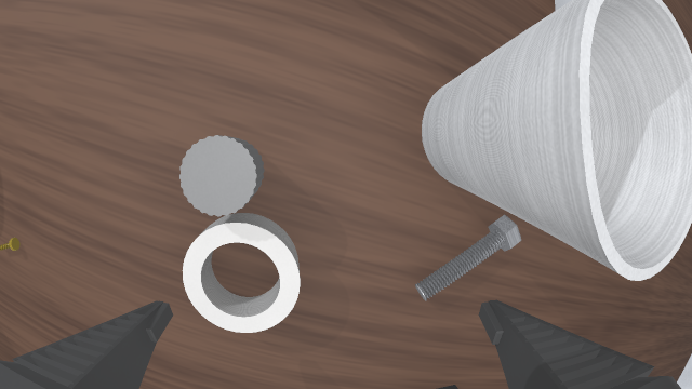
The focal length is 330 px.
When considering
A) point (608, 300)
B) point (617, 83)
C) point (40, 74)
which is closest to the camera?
point (617, 83)

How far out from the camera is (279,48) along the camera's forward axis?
0.128 metres

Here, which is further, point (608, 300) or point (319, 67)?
point (608, 300)

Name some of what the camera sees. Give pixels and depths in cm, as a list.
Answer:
- cup (545,131): 5.5 cm
- cap (221,174): 10.3 cm
- bolt (471,257): 14.4 cm

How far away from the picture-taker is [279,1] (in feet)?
0.408

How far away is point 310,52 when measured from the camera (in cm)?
13.0

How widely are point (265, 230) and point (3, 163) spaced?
0.531 ft

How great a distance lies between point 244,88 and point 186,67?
0.029 meters

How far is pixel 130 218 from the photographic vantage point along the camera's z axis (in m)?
0.126

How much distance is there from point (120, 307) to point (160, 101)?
0.339ft

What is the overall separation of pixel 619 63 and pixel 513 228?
0.293 ft

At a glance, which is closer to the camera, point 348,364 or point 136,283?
point 136,283

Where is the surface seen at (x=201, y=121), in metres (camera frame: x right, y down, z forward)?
(-0.061, -0.031, 0.127)

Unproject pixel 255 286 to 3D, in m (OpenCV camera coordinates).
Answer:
(-0.041, 0.042, 0.140)

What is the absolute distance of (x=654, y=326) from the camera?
216mm

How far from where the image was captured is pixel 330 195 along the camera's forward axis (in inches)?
5.51

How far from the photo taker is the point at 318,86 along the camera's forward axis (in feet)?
0.435

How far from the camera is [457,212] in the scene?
151 millimetres
